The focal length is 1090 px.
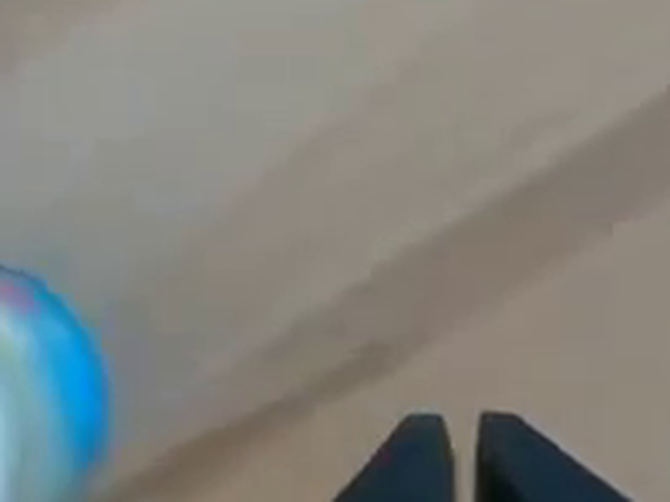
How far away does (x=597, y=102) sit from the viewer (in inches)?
10.64

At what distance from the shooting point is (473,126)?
0.268 m

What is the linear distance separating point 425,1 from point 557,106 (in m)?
0.041

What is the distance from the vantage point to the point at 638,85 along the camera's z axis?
27.1cm

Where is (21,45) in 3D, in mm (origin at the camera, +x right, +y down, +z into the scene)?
(-75, -49, 262)

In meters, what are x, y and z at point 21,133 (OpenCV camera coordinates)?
(-0.075, -0.028, 0.262)

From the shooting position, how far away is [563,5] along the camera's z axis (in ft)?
0.887

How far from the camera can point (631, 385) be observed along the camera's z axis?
418 mm

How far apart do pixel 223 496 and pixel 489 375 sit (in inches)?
4.35

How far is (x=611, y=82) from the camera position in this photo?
27.1cm

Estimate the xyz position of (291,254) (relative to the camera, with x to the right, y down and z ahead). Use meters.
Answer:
(-0.010, 0.001, 0.265)

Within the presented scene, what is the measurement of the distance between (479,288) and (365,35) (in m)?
0.170

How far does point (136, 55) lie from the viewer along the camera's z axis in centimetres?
26.4

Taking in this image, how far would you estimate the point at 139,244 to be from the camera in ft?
0.862

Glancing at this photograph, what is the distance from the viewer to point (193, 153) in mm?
264

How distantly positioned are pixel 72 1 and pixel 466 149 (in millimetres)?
102
